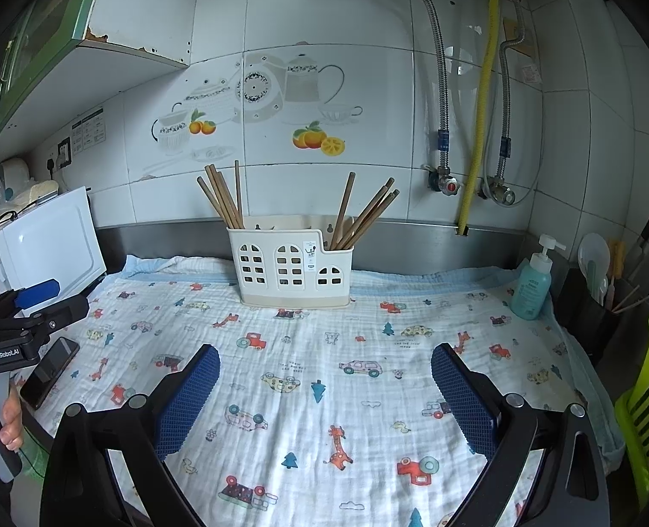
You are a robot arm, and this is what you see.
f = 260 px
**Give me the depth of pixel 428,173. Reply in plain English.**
I'd say 47.9 cm.

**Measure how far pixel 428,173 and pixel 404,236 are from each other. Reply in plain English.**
Looks like 14.0 cm.

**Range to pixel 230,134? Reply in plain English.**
The depth is 46.4 cm.

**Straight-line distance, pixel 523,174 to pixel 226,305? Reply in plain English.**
Roughly 68.7 cm.

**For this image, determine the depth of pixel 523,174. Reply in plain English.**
The depth is 44.9 cm.

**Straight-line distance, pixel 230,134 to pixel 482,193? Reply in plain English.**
Estimated: 53.8 cm.

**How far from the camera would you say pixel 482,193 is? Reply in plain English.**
Somewhere near 47.7 cm.

